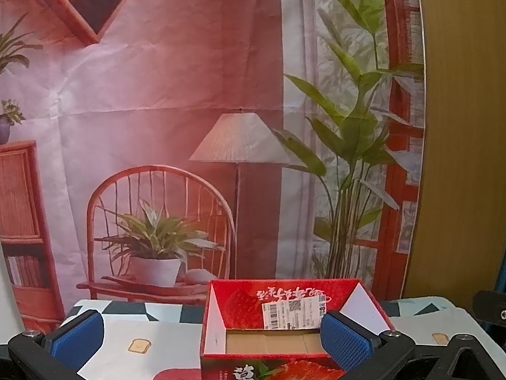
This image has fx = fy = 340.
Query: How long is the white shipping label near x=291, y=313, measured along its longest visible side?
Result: 13.2 centimeters.
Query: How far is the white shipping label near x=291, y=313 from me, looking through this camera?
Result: 66.6 centimeters.
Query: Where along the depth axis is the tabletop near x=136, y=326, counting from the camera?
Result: 73.4 centimeters.
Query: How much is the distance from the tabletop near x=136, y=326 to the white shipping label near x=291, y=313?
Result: 34.5 centimeters.
